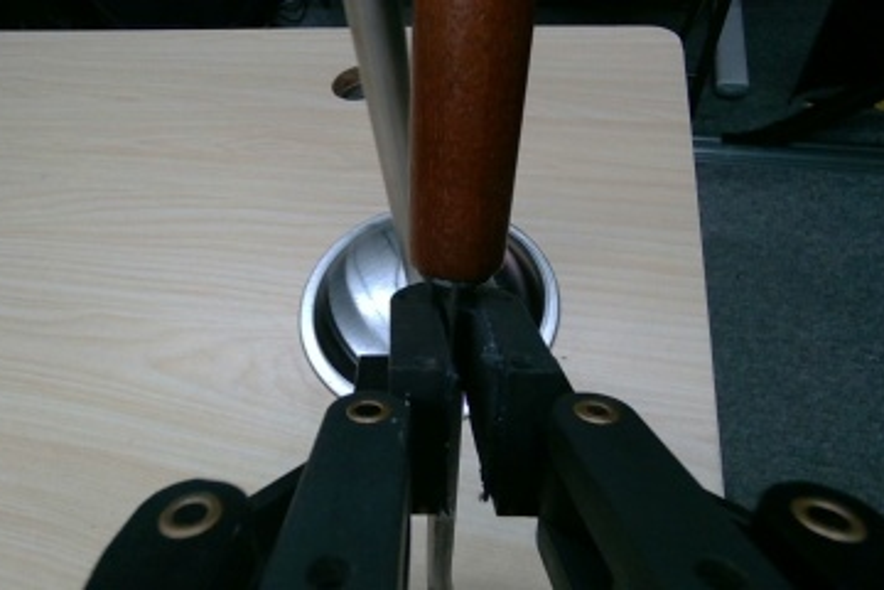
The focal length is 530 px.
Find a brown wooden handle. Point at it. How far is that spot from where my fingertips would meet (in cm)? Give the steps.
Where the fingertips would meet: at (446, 335), depth ≈ 11.2 cm
Brown wooden handle: at (472, 33), depth ≈ 7.5 cm
Forward = object depth - fingertip depth = 7.5 - 11.2 = -3.7 cm
Right of the fingertips ≈ 0.1 cm
Down from the fingertips ≈ -4.6 cm
Straight-line distance = √(forward² + right² + down²) = √((-3.7)² + 0.1² + (-4.6)²) = 5.9 cm
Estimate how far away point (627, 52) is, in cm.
40.8
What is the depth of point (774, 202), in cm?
101.7
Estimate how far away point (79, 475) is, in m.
0.280
